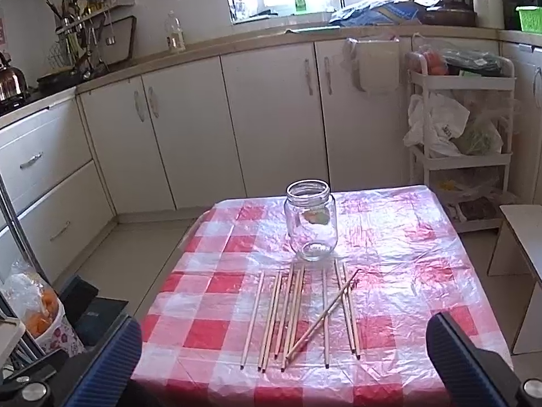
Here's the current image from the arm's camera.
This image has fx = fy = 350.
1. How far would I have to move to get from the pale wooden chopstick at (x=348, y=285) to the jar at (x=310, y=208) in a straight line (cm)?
12.9 centimetres.
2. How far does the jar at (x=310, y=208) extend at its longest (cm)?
13.3 centimetres.
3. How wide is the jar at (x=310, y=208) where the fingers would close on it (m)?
0.082 metres.
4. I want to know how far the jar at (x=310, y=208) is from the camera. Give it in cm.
52.9 centimetres.
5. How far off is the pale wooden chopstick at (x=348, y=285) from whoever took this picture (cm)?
49.8 centimetres.
